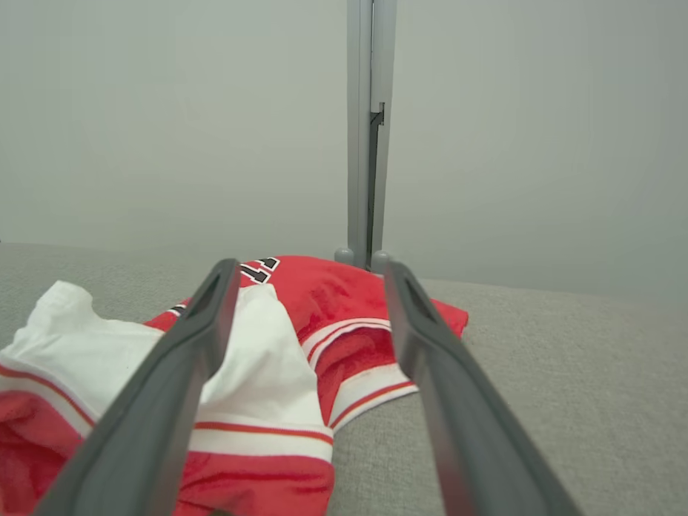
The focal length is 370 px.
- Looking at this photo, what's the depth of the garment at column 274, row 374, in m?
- The garment at column 274, row 374 sits about 0.178 meters away.
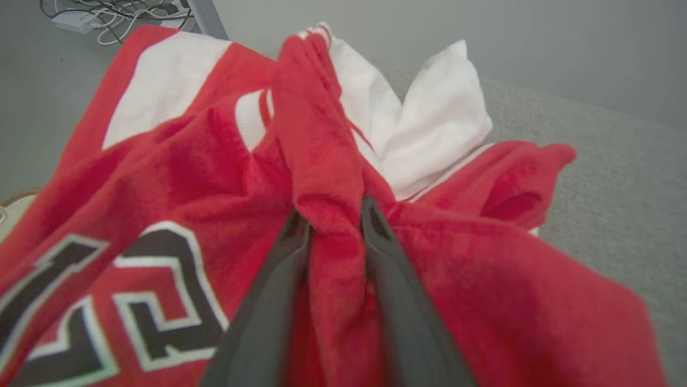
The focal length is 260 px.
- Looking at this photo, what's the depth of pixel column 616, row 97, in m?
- Pixel column 616, row 97 sits about 0.352 meters away.
